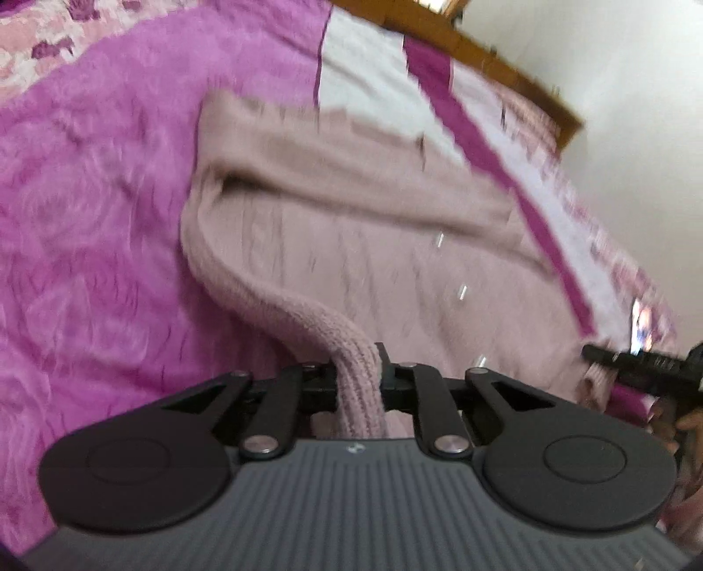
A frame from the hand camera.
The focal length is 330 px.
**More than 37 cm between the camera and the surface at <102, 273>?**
no

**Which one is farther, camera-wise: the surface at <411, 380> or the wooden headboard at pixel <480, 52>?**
The wooden headboard at pixel <480, 52> is farther.

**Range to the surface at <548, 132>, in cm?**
I'd estimate 119.1 cm.

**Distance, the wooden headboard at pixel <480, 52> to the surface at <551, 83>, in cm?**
Around 71.1 cm.

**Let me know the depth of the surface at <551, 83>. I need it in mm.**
Estimated at 2144 mm.

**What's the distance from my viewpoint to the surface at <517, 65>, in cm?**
Depth: 247.8 cm.

